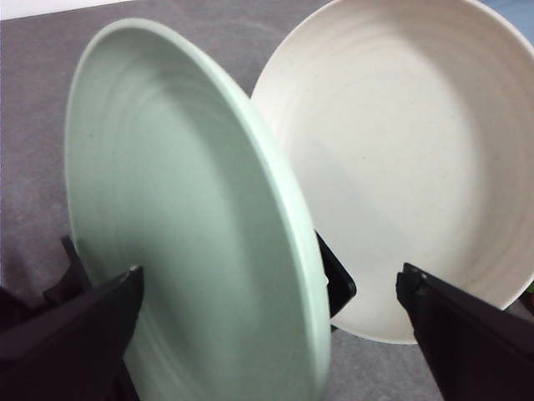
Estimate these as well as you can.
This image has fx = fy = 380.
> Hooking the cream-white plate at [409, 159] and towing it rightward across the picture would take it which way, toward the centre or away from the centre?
away from the centre
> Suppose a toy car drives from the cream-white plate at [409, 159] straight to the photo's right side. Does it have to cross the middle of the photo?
no
